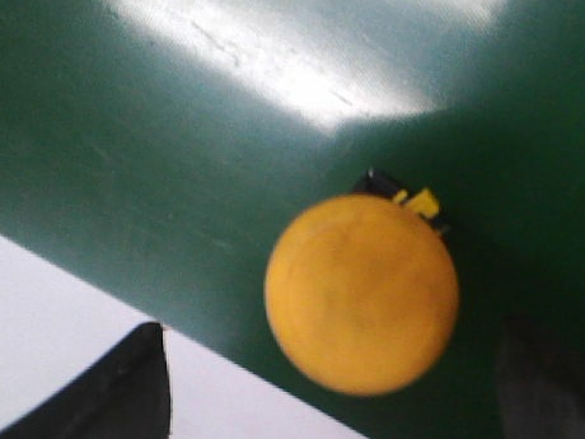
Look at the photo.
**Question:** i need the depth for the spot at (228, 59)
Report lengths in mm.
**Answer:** 194 millimeters or so.

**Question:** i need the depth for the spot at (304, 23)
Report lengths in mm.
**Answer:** 188 millimeters or so.

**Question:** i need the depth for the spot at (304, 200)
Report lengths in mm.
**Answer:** 194 millimeters or so.

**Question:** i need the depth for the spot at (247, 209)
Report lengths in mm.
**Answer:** 198 millimeters or so.

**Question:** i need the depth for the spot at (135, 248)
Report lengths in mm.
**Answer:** 206 millimeters or so.

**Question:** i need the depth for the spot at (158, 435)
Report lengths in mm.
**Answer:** 110 millimeters or so.

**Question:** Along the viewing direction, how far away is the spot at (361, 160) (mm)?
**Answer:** 189 millimeters.

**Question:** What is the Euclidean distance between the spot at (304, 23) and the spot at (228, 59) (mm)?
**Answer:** It comes to 26 millimeters.

